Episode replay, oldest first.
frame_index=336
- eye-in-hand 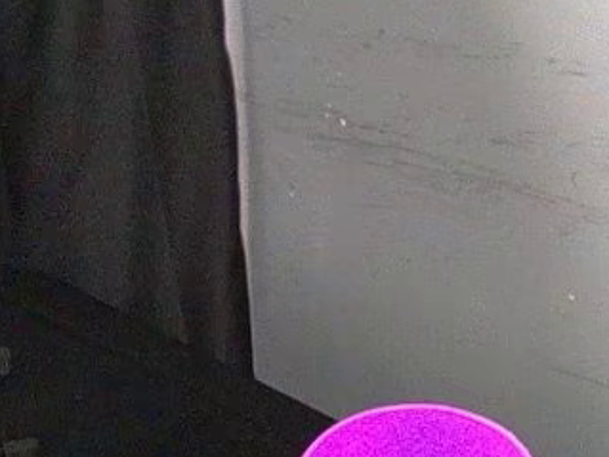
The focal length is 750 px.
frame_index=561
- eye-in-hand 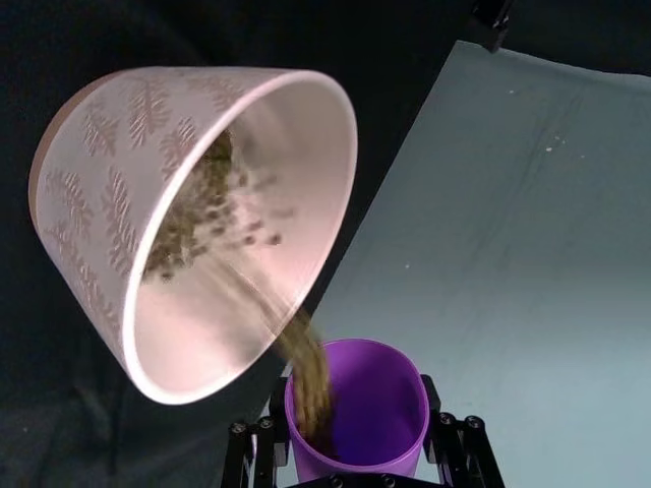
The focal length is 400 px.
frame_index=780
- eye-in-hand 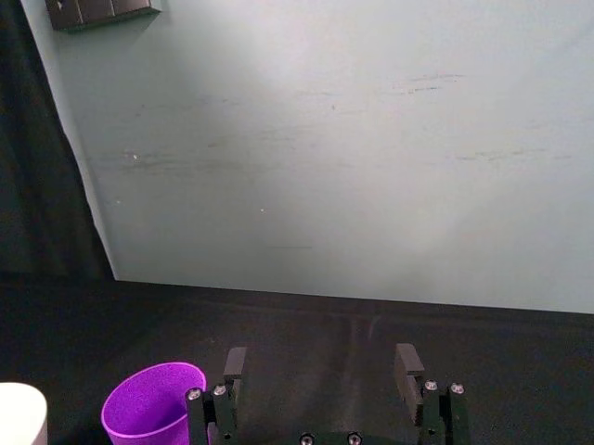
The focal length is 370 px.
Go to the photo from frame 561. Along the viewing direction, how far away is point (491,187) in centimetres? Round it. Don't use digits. Seventy-seven centimetres
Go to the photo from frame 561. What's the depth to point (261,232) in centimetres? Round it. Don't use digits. Twenty-two centimetres
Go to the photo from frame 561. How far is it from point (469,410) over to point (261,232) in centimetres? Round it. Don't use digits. Sixty-five centimetres
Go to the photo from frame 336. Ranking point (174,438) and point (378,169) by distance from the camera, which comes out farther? Point (378,169)
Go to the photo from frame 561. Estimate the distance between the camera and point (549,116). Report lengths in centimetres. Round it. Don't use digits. Seventy-seven centimetres
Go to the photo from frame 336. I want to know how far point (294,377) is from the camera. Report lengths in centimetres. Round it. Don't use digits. One hundred twelve centimetres
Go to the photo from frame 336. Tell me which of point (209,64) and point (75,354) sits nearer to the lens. Point (75,354)
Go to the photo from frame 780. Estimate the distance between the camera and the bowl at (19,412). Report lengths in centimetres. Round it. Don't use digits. Twenty-six centimetres
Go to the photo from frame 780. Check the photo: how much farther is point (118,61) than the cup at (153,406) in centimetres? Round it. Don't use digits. Fifty-six centimetres
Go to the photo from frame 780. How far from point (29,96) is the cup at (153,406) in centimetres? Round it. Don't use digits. Eighty-eight centimetres
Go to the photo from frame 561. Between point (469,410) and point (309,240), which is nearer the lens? Point (309,240)
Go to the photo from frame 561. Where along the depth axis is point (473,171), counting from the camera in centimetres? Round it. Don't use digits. Seventy-nine centimetres
